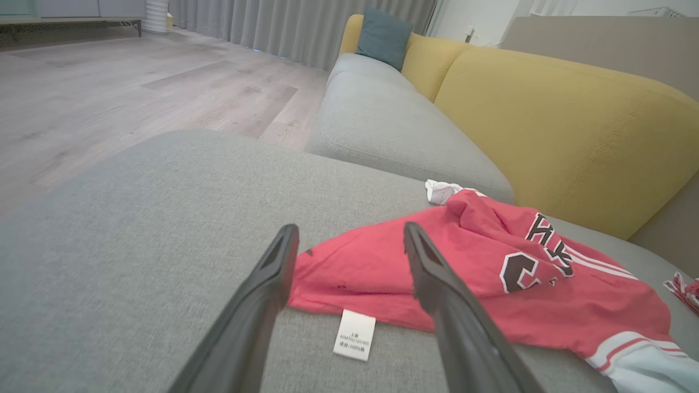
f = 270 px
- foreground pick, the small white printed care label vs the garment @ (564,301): small white printed care label
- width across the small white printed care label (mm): 25
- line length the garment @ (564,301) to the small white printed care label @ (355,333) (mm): 219
